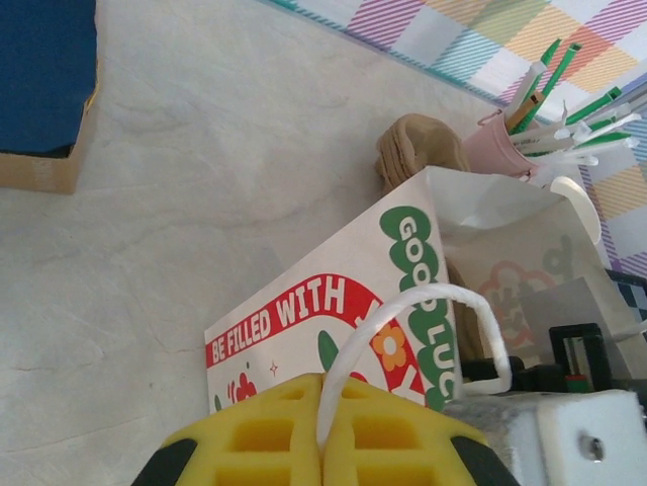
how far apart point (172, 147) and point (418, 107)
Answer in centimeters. 40.2 centimeters.
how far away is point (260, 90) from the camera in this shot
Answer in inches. 19.2 inches.
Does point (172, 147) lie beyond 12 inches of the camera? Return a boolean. True
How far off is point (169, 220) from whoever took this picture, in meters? 0.376 meters.
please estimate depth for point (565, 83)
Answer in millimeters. 763 millimeters.
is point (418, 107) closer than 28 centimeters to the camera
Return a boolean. False
